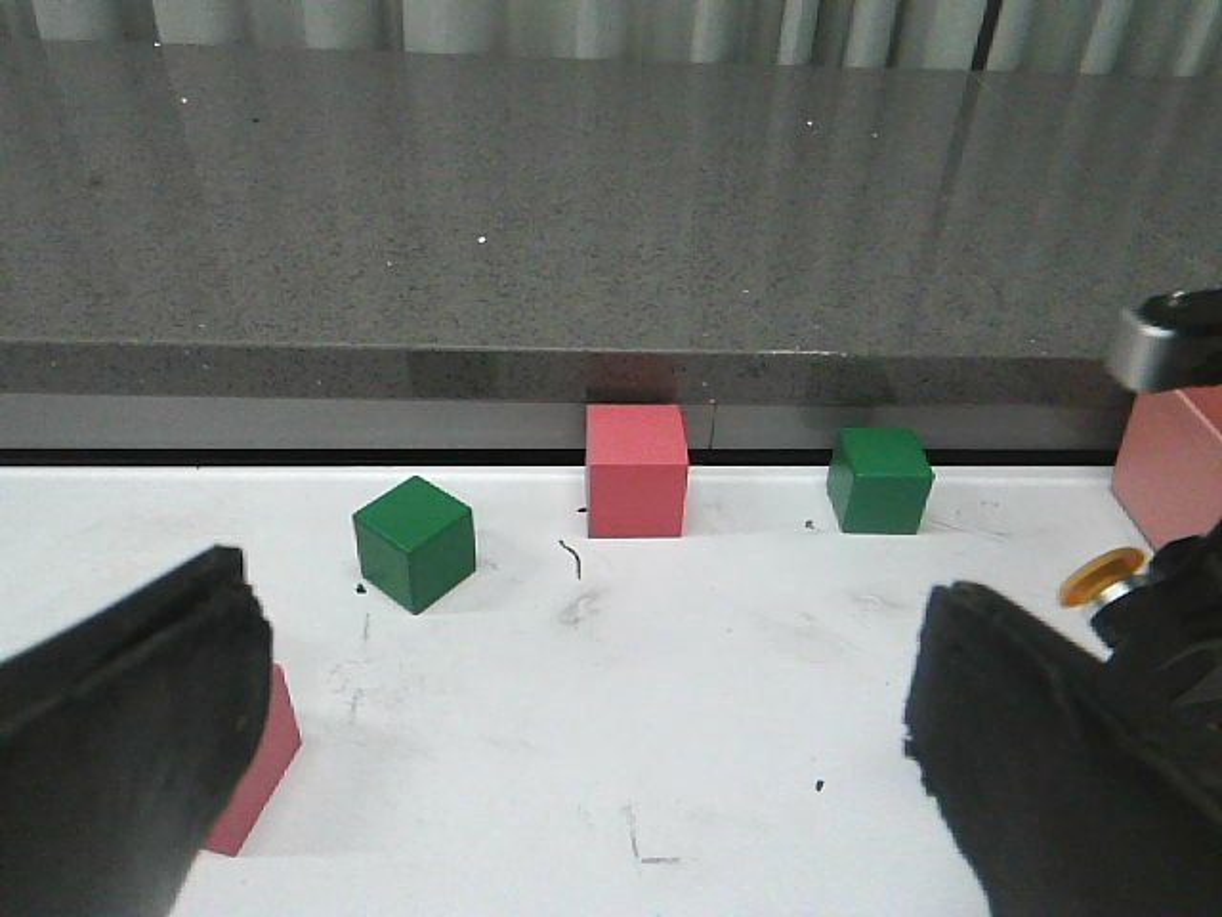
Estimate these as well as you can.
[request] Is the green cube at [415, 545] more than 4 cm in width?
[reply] yes
